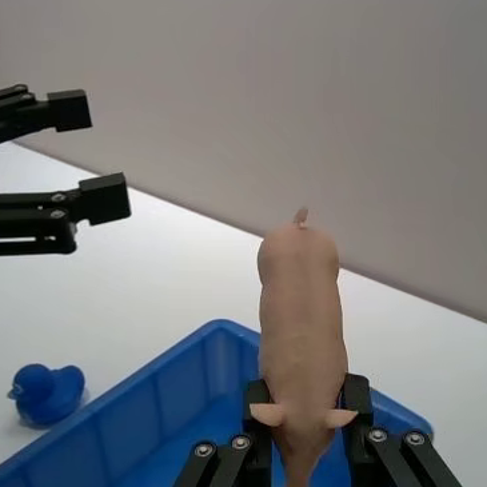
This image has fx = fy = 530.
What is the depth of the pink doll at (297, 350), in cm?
16.4
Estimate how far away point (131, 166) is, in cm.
74.6
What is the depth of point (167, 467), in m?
0.359
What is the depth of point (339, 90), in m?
0.521
